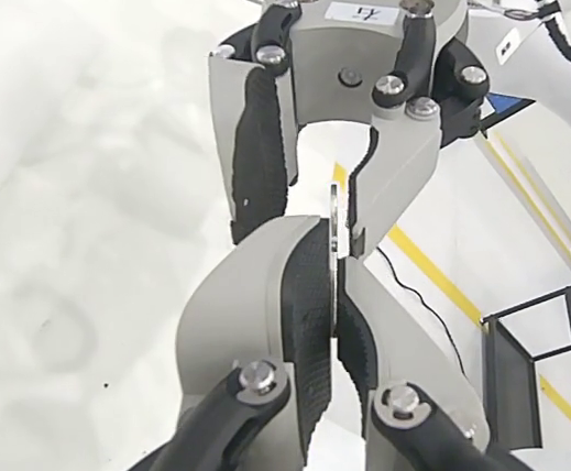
### Of the spot at (414, 41) and the spot at (523, 282), which is a longer way from the camera? Tell me briefly.
That would be the spot at (523, 282).

### Of the spot at (415, 362) and the spot at (208, 127), which is a longer way from the camera? Tell me briefly.
That would be the spot at (208, 127).

### Of the spot at (481, 172) and the spot at (12, 51), which is a longer way from the camera? Tell me briefly.
That would be the spot at (481, 172).

### Estimate depth: the spot at (555, 159). Tell me briefly.
Looks like 143.4 inches.

### How far apart, point to point, are the spot at (414, 41) and the spot at (208, 127)? Tell me briefly.
Around 9.6 inches, point to point.

